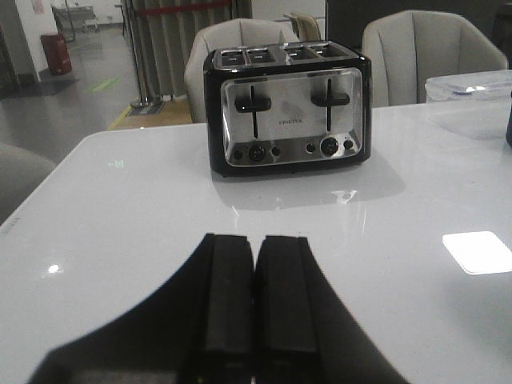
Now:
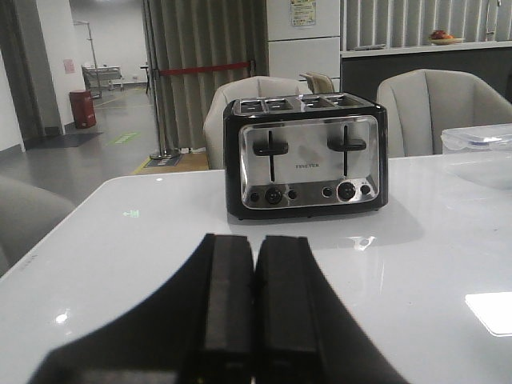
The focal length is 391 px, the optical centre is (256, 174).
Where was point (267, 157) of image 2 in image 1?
[250, 113]
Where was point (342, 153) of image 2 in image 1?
[325, 108]
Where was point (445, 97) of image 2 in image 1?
[431, 40]
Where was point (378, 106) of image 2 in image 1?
[362, 57]
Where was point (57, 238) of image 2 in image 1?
[39, 199]
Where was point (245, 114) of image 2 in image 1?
[226, 68]
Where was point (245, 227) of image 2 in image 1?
[229, 185]
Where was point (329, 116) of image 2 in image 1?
[312, 69]
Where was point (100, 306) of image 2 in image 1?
[88, 269]
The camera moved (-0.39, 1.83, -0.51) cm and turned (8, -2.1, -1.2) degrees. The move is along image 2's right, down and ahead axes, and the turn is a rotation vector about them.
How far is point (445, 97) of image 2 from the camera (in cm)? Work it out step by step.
Match in image 1: (431, 40)
Lens distortion: small
Without the rotation = (431, 40) rotated by (-8, 2.1, 1.2) degrees = (444, 101)
Shift in y = 101 - 97 = 4 px, too small to triangulate
Depth by eye ≈ 137.1 cm
